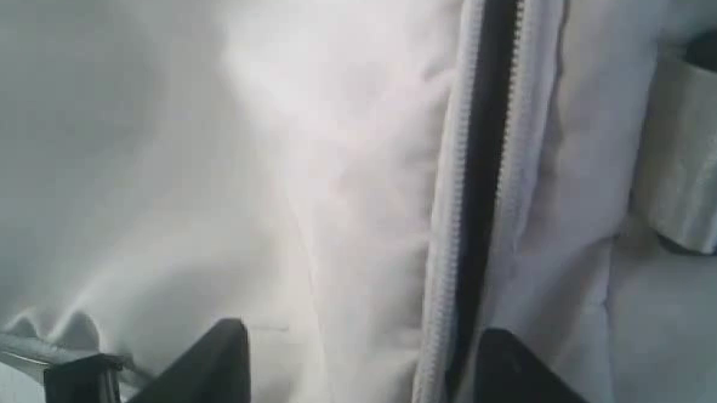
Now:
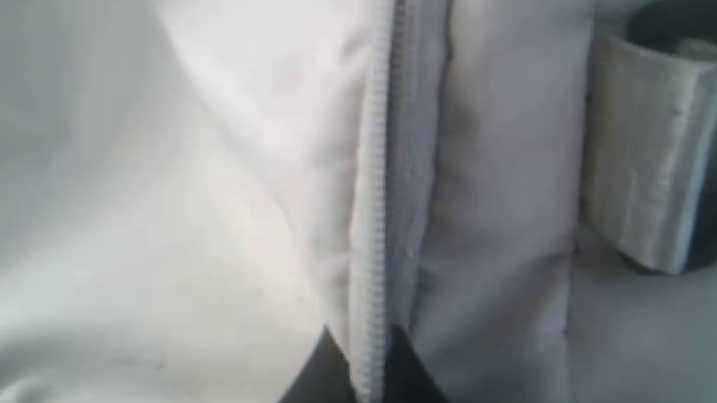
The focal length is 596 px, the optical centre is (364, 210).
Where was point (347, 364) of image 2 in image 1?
[421, 324]
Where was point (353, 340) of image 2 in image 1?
[425, 307]
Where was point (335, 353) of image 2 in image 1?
on the gripper
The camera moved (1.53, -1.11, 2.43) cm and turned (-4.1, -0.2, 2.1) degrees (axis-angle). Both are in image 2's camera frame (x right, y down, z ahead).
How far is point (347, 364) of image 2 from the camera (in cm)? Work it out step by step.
Match in image 1: (421, 324)
Lens distortion: small
Without the rotation = (421, 324) rotated by (4.1, 0.2, -2.1) degrees = (426, 278)
Shift in y = 278 - 364 = -86 px
Pixels from centre = 278 - 210 = 68 px
Depth = (focal length * move down - pixels from centre * move ahead) / shift = (596 * (-1.11) - 68 * 2.43) / (-86) = (-661.56 - 165.24) / (-86) = -826.8 / (-86) = 9.6 cm
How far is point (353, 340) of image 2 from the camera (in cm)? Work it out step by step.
Match in image 1: (425, 307)
Lens distortion: small
Without the rotation = (425, 307) rotated by (4.1, 0.2, -2.1) degrees = (429, 261)
Shift in y = 261 - 340 = -79 px
Pixels from centre = 261 - 210 = 51 px
Depth = (focal length * move down - pixels from centre * move ahead) / shift = (596 * (-1.11) - 51 * 2.43) / (-79) = (-661.56 - 123.93) / (-79) = -785.49 / (-79) = 9.9 cm
